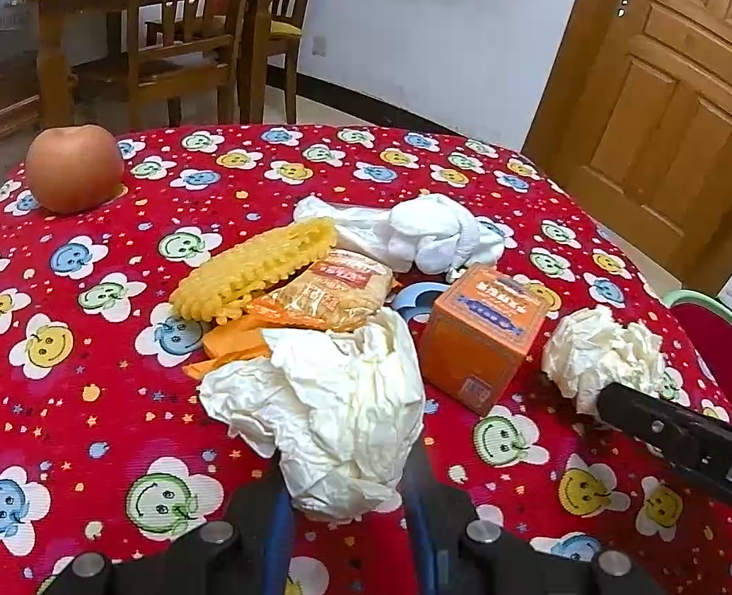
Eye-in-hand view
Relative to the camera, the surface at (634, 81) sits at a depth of 1336 millimetres.
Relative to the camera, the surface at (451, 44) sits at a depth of 1547 millimetres.
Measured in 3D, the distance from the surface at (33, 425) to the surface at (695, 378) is 397 millimetres.
